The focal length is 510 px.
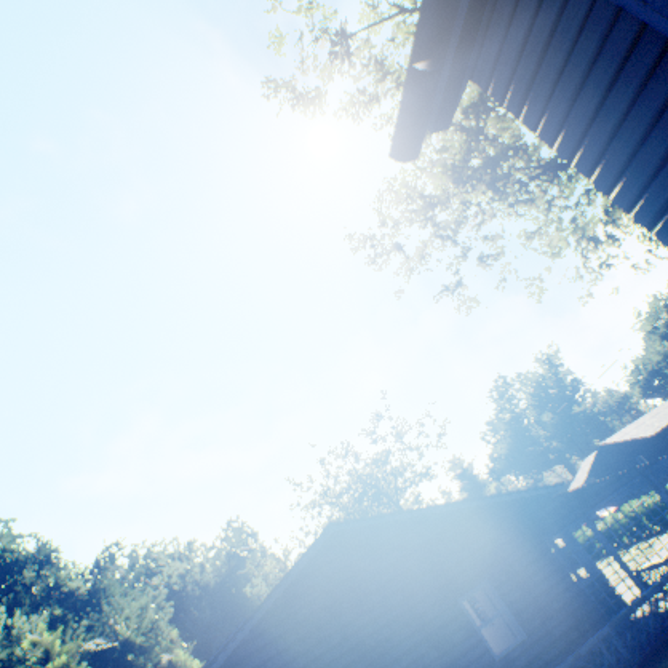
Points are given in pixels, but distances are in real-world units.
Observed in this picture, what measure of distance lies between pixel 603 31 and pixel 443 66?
42.6 inches

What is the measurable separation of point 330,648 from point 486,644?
152 inches

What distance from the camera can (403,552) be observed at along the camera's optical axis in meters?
13.0

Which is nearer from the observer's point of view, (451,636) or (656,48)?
(656,48)

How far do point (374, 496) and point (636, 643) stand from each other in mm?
41994

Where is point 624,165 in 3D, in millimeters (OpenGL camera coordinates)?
(1668, 947, -2989)

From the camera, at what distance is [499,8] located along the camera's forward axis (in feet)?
11.1

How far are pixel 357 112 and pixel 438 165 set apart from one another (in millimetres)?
3401

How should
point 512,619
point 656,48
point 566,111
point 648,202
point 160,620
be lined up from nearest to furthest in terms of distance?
point 656,48 < point 648,202 < point 566,111 < point 512,619 < point 160,620

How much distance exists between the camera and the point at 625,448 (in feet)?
170

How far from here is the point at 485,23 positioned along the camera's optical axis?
3522 mm

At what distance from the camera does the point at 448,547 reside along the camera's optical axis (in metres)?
13.2

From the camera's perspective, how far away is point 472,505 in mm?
13446

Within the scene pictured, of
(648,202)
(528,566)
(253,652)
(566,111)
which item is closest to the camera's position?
(648,202)

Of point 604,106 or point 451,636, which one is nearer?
point 604,106

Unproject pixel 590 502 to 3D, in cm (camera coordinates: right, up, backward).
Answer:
(725, -480, -1385)

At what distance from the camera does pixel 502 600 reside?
1252cm

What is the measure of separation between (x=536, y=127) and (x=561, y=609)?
1327cm

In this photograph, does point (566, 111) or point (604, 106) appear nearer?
point (604, 106)

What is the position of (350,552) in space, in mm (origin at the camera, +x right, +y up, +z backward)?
(465, -5758, -12897)

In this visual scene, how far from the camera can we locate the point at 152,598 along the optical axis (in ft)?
142

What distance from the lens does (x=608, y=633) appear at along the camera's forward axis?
40.2 feet

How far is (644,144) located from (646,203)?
1.04 ft
